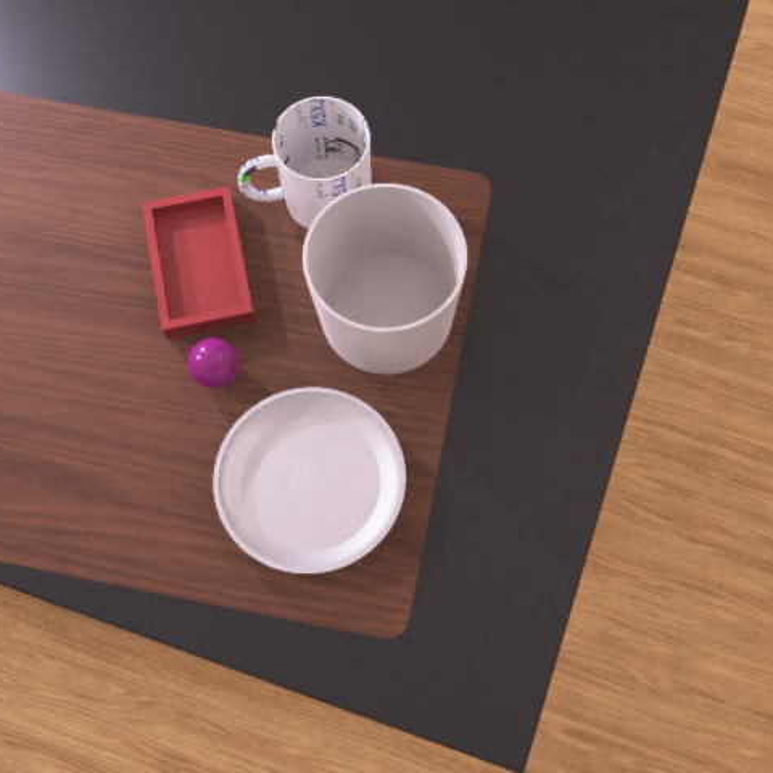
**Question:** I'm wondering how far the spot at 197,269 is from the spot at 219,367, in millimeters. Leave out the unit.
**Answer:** 115

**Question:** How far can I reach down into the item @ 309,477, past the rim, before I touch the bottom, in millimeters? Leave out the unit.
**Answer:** 15

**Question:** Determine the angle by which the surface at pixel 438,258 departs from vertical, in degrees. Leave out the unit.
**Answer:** 4

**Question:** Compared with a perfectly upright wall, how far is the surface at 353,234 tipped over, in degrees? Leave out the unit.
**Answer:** 4

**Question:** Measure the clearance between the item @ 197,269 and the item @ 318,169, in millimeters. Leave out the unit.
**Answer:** 18

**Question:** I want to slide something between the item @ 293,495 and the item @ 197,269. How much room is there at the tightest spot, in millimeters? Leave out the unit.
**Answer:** 79

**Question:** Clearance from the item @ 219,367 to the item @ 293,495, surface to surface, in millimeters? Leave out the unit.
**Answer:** 31

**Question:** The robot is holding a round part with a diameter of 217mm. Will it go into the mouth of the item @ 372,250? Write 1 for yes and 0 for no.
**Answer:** 0

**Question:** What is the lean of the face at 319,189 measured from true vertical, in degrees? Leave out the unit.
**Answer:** 0

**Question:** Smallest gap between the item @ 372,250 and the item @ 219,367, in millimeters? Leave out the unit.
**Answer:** 77

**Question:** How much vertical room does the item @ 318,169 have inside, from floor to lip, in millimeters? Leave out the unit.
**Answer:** 93

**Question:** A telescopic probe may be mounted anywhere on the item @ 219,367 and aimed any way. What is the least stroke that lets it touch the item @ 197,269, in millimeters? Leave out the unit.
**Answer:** 19

